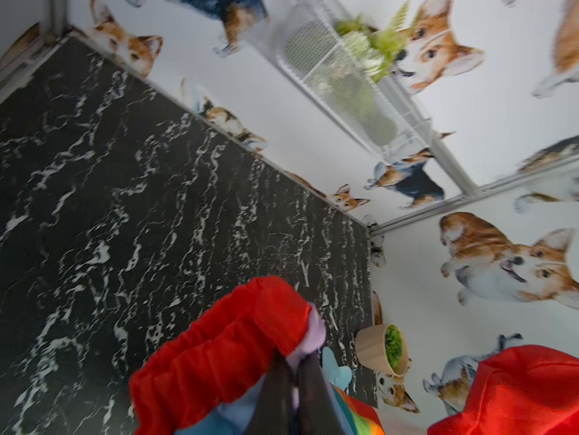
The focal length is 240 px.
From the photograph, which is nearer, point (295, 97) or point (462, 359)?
point (295, 97)

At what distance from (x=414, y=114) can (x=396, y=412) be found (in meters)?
0.865

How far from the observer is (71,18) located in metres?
0.543

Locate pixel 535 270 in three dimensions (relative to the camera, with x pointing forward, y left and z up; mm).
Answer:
(674, -697, -139)

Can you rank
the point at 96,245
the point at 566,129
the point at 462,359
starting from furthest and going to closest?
1. the point at 462,359
2. the point at 566,129
3. the point at 96,245

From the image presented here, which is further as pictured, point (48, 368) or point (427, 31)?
point (427, 31)

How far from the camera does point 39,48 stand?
49.5cm

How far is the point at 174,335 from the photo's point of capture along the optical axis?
1.615ft

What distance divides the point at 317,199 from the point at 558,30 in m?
0.681

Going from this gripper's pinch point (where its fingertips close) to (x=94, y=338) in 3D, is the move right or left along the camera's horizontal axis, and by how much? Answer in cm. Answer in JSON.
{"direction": "left", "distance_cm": 33.0}

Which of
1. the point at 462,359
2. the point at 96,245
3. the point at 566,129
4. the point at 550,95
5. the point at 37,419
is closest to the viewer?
the point at 37,419

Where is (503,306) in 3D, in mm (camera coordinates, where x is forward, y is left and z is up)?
(699, -626, -244)

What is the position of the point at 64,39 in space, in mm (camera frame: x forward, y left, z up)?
(529, 488, 362)

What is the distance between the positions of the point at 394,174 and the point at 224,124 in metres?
0.588

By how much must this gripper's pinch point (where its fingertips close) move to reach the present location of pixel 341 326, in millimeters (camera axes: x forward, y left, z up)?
(698, -168, -283)

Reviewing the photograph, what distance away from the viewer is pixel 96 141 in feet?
1.676

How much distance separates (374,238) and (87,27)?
114.1 cm

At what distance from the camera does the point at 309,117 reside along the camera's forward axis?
0.697 meters

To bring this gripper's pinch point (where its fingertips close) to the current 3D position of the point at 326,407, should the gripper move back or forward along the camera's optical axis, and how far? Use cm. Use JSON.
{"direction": "back", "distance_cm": 3.3}

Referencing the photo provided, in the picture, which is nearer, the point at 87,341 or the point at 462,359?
the point at 87,341

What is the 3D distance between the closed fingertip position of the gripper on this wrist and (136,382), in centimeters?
6.9

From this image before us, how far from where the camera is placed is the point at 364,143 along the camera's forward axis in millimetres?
572

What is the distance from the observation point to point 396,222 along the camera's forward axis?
41.16 inches

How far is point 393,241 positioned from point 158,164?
91.8 centimetres

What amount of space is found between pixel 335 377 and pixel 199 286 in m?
0.452

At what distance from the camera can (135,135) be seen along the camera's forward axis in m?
0.563

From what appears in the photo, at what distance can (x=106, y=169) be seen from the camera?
19.98 inches
